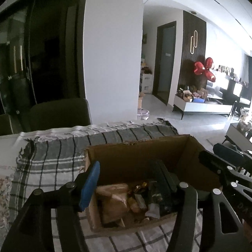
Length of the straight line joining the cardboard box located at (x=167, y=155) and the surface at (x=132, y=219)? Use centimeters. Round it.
17 centimeters
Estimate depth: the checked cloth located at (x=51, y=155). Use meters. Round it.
0.37 meters
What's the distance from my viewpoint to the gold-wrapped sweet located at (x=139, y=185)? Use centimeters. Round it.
28 centimeters
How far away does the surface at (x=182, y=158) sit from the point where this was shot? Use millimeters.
276 millimeters
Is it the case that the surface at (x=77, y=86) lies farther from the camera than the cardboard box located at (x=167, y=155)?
yes
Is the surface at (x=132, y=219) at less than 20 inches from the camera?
yes
